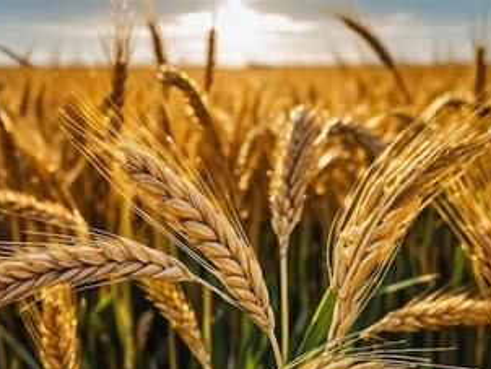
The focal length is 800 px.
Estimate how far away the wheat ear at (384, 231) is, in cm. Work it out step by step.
Opposite edges: (479, 132), (328, 341)
Actual size ≈ 8.8 cm
Size in the image = sqrt((479 - 328)^2 + (341 - 132)^2) = 258 px
Distance = focal length * actual size / size in the image = 800 * 8.8 / 258 = 27.3 cm
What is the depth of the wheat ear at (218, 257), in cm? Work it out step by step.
Opposite edges: (115, 153), (282, 357)
Actual size ≈ 8.9 cm
Size in the image = sqrt((282 - 115)^2 + (357 - 153)^2) = 264 px
Distance = focal length * actual size / size in the image = 800 * 8.9 / 264 = 27.0 cm
